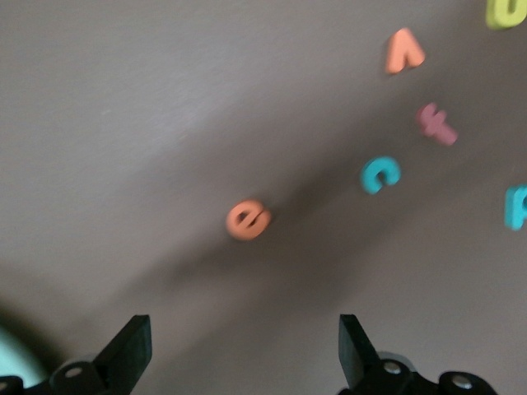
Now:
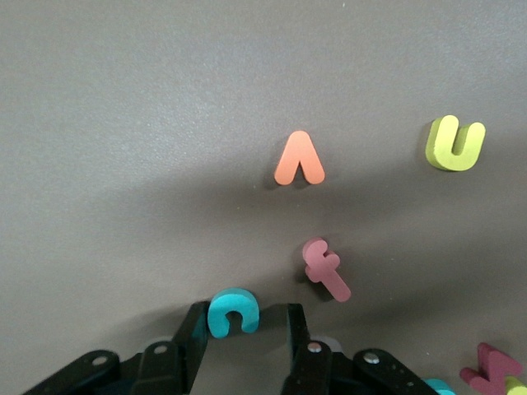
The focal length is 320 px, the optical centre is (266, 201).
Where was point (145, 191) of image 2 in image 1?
[305, 103]
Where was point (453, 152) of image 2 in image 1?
[510, 10]
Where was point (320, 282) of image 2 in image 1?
[433, 134]
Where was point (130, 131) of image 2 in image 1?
[286, 62]
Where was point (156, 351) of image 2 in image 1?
on the gripper
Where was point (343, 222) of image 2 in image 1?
[440, 88]
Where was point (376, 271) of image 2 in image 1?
[468, 117]
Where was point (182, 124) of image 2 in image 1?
[320, 48]
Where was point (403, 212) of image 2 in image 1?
[479, 69]
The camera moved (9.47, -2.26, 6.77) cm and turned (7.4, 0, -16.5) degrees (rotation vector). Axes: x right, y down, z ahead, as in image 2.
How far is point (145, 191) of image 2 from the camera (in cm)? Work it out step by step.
Same point in image 1: (305, 103)
Lens distortion: small
Without the rotation = (305, 103) rotated by (-7.4, 0, 16.5) degrees = (324, 161)
Shift in x = 324 − 145 = 179 px
Pixels from centre = 324 − 266 = 58 px
Depth = (focal length × move right − pixels from centre × move ahead) / shift = (320 × 9.47 − 58 × 6.77) / 179 = (3030.4 − 392.66) / 179 = 2637.74 / 179 = 14.7 cm
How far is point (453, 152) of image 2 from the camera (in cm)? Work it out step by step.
Same point in image 1: (510, 10)
Lens distortion: small
Without the rotation = (510, 10) rotated by (-7.4, 0, 16.5) degrees = (534, 133)
Shift in x = 534 − 453 = 81 px
Pixels from centre = 534 − 266 = 268 px
Depth = (focal length × move right − pixels from centre × move ahead) / shift = (320 × 9.47 − 268 × 6.77) / 81 = (3030.4 − 1814.36) / 81 = 1216.04 / 81 = 15.0 cm
